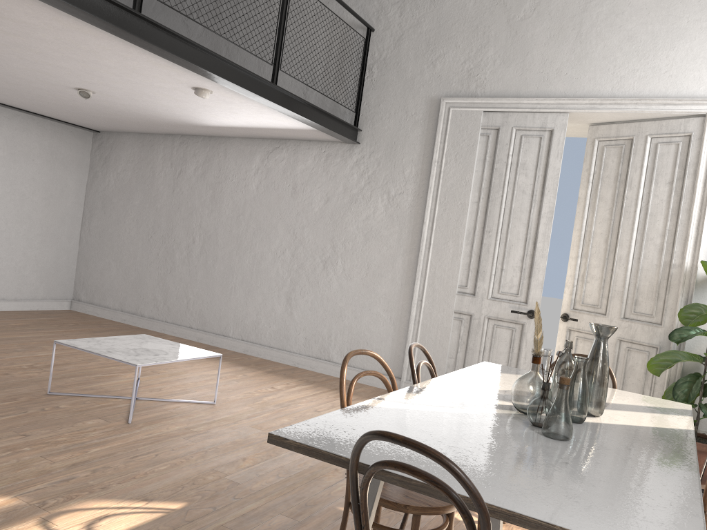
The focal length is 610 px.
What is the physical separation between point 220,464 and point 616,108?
4.29m

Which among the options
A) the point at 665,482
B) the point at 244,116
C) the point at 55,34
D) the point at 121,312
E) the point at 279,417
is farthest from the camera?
the point at 121,312

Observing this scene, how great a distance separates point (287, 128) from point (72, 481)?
4.03 metres

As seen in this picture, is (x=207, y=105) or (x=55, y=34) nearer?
(x=55, y=34)

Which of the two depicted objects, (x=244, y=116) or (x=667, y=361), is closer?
(x=667, y=361)

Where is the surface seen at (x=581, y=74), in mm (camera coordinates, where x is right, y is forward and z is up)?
(2012, 5399, 1730)

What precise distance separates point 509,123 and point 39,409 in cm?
452

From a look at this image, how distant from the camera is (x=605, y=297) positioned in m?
5.49

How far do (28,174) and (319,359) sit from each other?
4.41 m

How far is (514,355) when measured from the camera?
18.4ft

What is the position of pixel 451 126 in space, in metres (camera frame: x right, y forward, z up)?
(0.96, 5.94, 1.40)

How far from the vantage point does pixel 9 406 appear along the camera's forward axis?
4028mm

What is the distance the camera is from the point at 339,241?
21.3ft

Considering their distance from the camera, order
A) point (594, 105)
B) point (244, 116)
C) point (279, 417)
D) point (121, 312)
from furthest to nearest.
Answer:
point (121, 312) > point (244, 116) > point (594, 105) > point (279, 417)

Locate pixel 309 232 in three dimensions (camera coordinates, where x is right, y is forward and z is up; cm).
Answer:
(-48, 666, 41)

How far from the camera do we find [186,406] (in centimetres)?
459

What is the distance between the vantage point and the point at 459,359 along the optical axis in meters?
5.86

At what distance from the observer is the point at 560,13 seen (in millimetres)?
5504

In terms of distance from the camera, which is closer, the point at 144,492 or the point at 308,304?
the point at 144,492

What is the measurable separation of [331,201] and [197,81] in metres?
2.19

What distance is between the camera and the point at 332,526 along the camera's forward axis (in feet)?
9.67

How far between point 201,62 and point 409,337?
10.4 feet

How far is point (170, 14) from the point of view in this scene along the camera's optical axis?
7773mm
